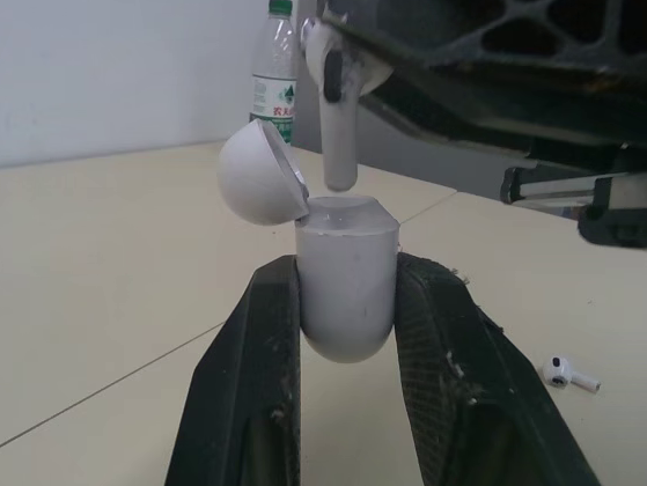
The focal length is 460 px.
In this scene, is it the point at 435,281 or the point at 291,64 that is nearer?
the point at 435,281

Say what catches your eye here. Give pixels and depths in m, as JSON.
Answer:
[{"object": "case", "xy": [344, 302], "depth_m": 0.084}, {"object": "earbud", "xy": [339, 127], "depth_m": 0.076}]

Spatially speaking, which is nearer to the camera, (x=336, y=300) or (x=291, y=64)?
(x=336, y=300)

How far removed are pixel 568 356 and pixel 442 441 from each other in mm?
271

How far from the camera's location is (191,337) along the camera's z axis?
0.881ft

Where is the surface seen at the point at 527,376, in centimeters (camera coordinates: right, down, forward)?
(2.8, 1.8, 6.4)

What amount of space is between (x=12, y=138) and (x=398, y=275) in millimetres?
598

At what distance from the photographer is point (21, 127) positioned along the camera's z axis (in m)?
0.53

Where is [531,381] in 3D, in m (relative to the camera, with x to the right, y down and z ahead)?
(0.029, 0.019, 0.064)

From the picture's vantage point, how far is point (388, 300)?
0.09 metres

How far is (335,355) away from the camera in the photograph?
8.9cm

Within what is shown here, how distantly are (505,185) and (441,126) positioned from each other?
5.5 centimetres

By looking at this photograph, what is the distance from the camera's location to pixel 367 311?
8.5cm

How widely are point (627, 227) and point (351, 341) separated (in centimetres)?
6.0

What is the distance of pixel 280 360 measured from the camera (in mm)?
65

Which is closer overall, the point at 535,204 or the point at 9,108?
the point at 535,204

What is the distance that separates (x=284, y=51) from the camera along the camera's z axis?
0.62 m

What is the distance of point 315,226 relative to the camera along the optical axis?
0.08m
